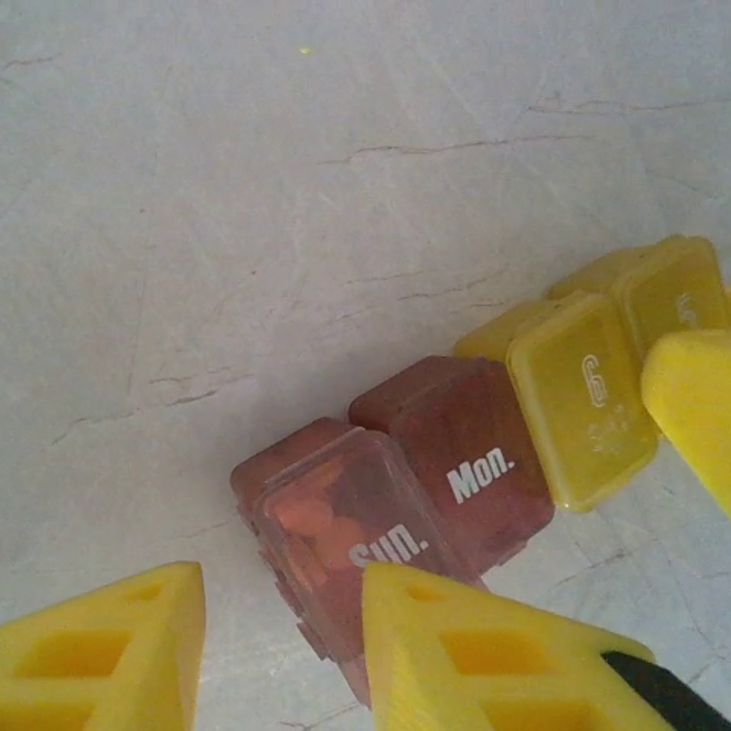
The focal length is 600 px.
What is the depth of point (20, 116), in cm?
10.3
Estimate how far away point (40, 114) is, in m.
0.104
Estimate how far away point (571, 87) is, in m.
0.142
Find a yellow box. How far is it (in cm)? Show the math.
Location: (564, 349)
Endpoints: (519, 305), (633, 475)
Size in pixels = sqrt((633 - 519)^2 + (475 - 305)^2) = 205 px
Physical size ≈ 4.3 cm
Distance from the camera = focal length * physical size / size in pixels = 600 * 4.3 / 205 = 12.6 cm
